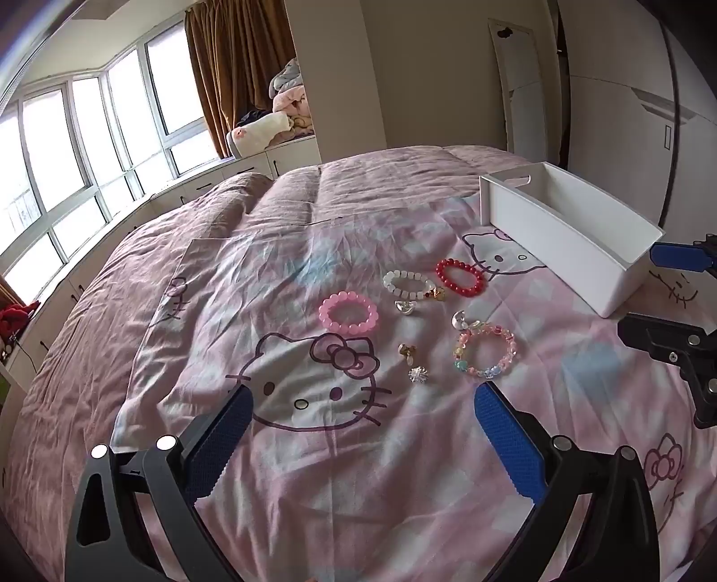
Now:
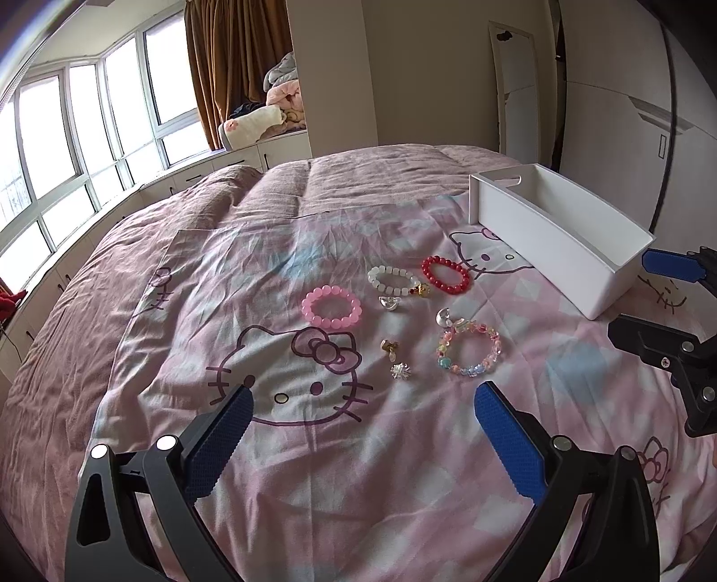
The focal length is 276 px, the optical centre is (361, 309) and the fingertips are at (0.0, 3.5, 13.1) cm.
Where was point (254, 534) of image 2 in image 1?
[275, 538]
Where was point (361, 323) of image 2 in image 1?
[378, 328]
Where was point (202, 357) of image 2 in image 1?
[222, 366]
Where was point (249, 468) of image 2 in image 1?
[270, 474]
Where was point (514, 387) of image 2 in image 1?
[530, 388]
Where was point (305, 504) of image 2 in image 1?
[326, 508]
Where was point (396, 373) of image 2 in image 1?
[414, 377]
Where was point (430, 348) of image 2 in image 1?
[447, 351]
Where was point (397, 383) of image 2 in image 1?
[415, 387]
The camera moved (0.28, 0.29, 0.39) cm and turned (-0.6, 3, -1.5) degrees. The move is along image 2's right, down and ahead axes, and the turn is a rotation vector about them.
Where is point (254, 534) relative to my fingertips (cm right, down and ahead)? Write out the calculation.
In image 1: (275, 538)
Lens distortion: too large to triangulate
Depth by eye ≈ 15.5 cm
Right of the camera ≈ -8.8 cm
Down from the camera ≈ 18.4 cm
From the fingertips = (right, down, depth) - fingertips = (-8.8, 18.4, 15.5) - (0.0, 3.5, 13.1) = (-8.8, 14.9, 2.4) cm
Between the fingers? no
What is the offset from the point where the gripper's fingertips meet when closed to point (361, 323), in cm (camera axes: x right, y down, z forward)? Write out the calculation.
In image 1: (378, 328)
Lens distortion: small
Without the rotation = (378, 328) rotated by (0.6, -3, 1.5) degrees = (363, 325)
Shift in x = 363 - 361 = 2 px, too small to triangulate
Depth by eye ≈ 32.9 cm
Right of the camera = (x - centre x) * depth / focal length = (361 - 361) * 32.9 / 276 = 0.0 cm
Down from the camera = (y - centre y) * depth / focal length = (323 - 309) * 32.9 / 276 = 1.7 cm
From the fingertips = (right, down, depth) - fingertips = (0.0, 1.7, 32.9) - (0.0, 3.5, 13.1) = (0.0, -1.8, 19.8) cm
Between the fingers? no
